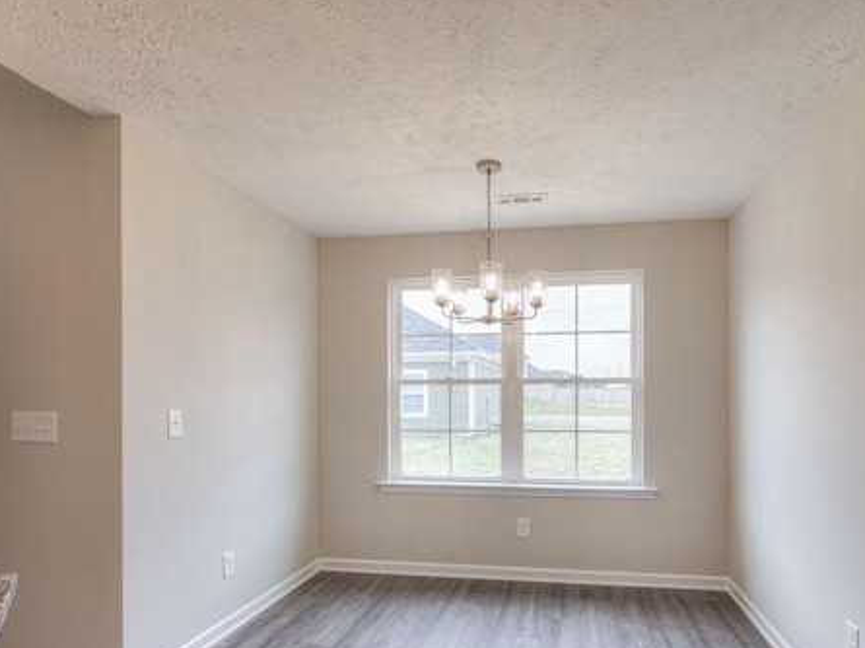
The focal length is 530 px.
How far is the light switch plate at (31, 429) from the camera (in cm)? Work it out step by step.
Edges: (11, 427), (57, 427)
Actual size ≈ 19.6 cm
Apparent size = 57 - 11 = 46 px
Depth = focal length · actual size / apparent size = 530 · 19.6 / 46 = 225.8 cm
